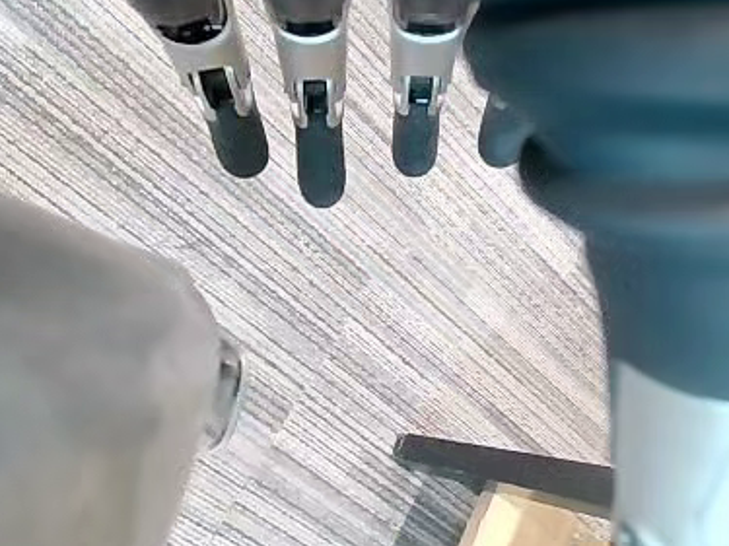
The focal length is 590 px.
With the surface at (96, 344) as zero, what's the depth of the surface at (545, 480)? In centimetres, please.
approximately 19.7 cm
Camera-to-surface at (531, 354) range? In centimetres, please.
approximately 58.2 cm
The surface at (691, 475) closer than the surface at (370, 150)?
yes
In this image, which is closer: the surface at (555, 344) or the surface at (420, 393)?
the surface at (420, 393)
